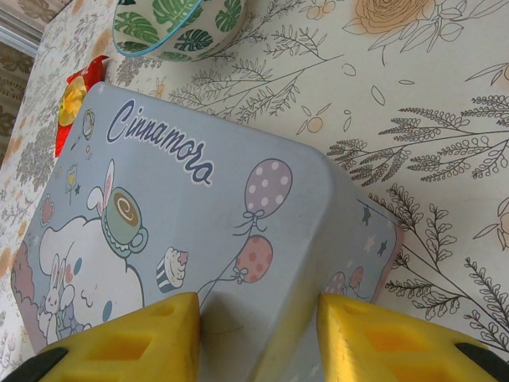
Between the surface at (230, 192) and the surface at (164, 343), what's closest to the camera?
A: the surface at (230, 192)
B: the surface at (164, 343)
B: the surface at (164, 343)
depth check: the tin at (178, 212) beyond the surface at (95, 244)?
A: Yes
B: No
B: No
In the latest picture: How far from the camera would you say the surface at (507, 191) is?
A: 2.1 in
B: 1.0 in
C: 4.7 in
C: 4.7 in
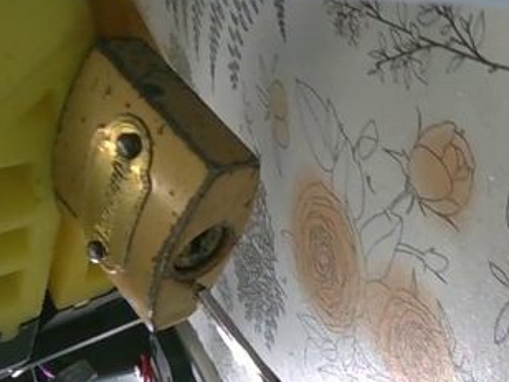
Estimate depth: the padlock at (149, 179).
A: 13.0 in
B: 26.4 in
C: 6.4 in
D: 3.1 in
D: 3.1 in
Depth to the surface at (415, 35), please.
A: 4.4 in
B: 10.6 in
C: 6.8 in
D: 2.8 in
A: 4.4 in
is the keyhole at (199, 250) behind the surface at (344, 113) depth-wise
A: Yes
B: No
B: No
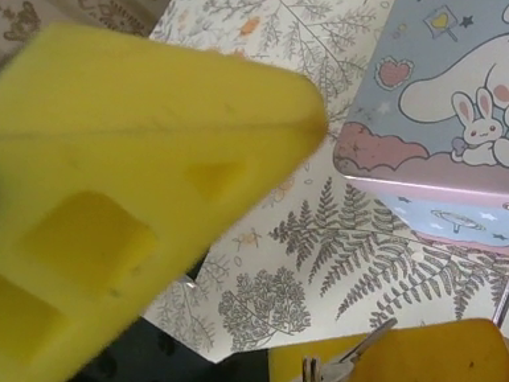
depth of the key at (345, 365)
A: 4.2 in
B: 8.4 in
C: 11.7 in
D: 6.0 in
A: 4.2 in
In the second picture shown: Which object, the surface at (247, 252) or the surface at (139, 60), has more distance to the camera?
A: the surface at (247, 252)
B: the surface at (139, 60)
A: the surface at (247, 252)
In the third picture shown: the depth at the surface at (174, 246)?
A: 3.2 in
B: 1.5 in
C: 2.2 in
C: 2.2 in
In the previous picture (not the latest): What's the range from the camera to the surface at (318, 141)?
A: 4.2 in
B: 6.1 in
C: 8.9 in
B: 6.1 in
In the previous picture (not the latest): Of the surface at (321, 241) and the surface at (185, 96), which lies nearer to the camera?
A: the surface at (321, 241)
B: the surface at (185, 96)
B: the surface at (185, 96)
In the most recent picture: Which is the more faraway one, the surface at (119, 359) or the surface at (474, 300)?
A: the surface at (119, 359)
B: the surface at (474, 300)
B: the surface at (474, 300)
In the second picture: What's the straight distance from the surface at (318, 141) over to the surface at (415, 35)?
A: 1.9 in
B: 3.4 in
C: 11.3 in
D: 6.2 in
A: 1.9 in
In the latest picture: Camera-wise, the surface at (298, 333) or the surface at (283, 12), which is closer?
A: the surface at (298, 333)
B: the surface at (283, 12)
A: the surface at (298, 333)
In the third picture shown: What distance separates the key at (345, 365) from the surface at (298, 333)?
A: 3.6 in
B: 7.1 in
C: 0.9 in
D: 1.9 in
B: 7.1 in
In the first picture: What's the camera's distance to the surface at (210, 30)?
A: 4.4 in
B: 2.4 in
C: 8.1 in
C: 8.1 in
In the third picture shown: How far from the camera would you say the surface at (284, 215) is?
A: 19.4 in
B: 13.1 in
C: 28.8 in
B: 13.1 in
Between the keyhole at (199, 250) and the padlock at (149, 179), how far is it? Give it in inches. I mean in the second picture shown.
0.5 in
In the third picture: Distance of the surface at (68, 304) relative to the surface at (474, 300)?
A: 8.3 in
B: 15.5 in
A: 8.3 in
